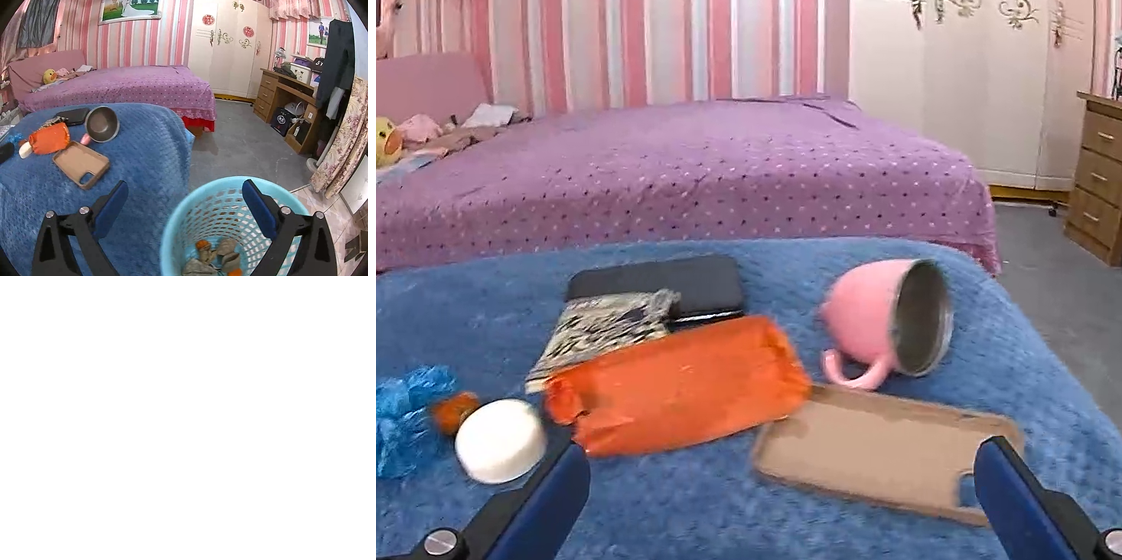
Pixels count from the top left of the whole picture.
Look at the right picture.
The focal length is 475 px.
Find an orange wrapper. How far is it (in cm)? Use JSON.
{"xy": [680, 392], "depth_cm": 26.2}
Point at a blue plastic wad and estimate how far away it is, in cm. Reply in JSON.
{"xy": [394, 412], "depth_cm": 21.4}
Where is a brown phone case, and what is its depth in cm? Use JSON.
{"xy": [887, 450], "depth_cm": 25.4}
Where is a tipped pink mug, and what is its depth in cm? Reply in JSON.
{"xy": [891, 327], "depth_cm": 28.0}
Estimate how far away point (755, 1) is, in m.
2.375
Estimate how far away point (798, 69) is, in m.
2.618
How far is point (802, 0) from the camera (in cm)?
239.4
